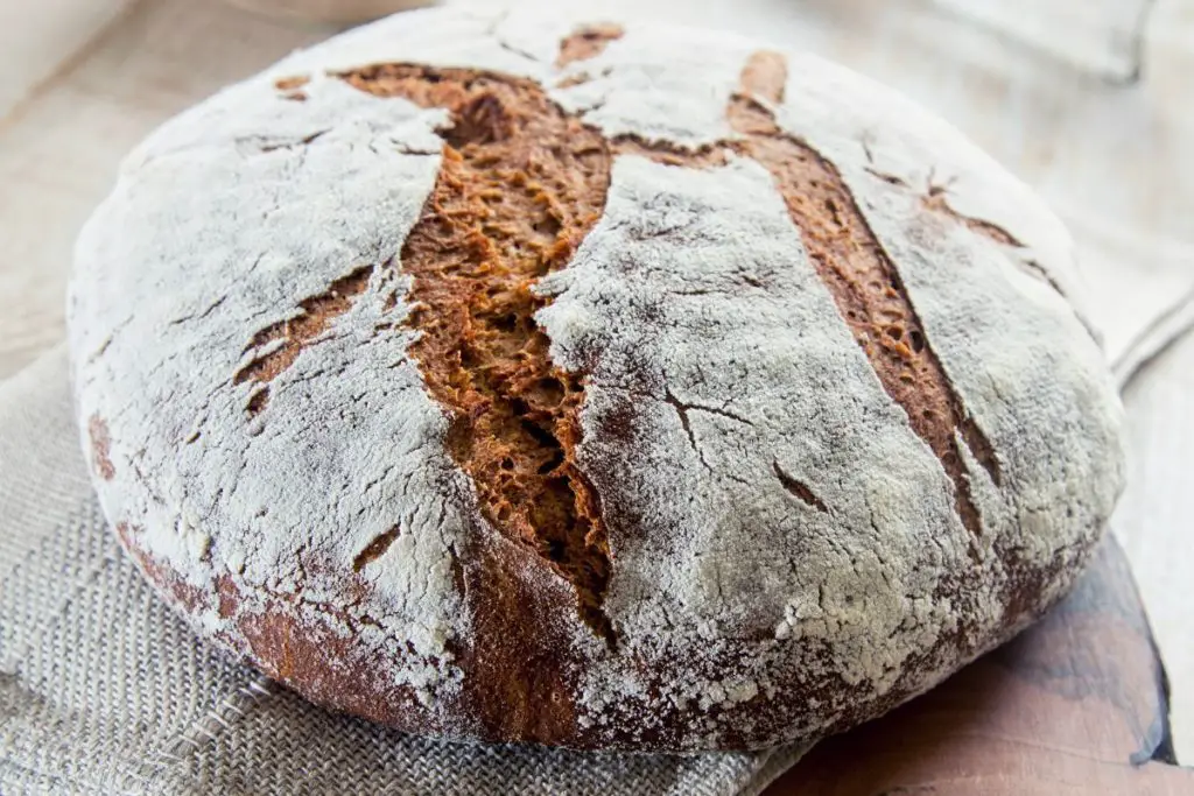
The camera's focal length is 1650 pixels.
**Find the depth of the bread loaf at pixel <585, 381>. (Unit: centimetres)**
Its depth is about 36.4 cm.

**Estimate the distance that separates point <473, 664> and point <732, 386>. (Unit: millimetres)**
Roughly 83 mm in a straight line.

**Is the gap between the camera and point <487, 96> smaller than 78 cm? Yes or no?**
Yes.

